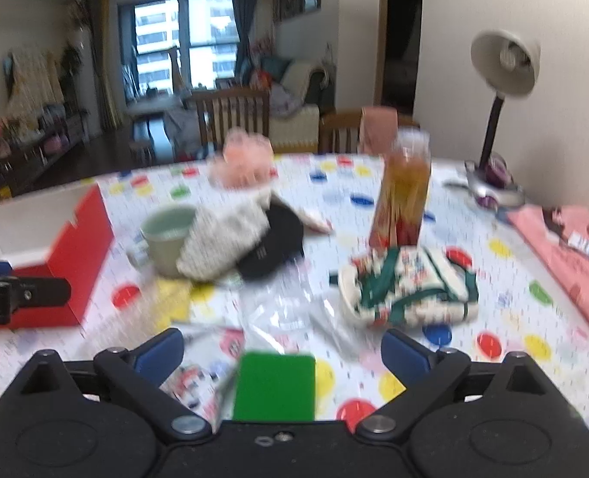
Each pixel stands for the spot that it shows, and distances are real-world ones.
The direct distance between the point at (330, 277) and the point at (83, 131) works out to 467.8 cm.
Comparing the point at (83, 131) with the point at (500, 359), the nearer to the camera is the point at (500, 359).
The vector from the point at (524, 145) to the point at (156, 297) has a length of 94.5 cm.
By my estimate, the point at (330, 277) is 41.8 cm from the camera.
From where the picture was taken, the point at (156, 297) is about 36.3 cm away.
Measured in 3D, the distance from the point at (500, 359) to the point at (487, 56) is 53.0 cm.
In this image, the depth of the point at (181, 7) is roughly 373.5 cm.
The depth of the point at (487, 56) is 46.1 cm.
